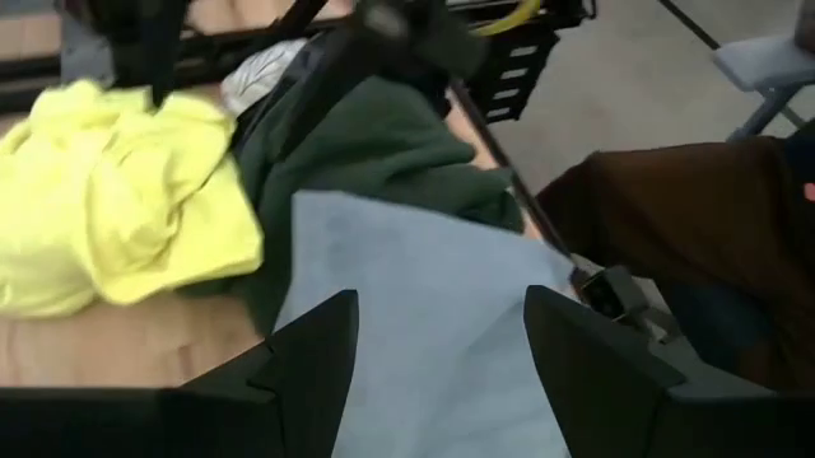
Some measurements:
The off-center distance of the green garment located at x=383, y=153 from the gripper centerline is 35 mm left.
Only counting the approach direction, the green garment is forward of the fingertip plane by 277 mm.
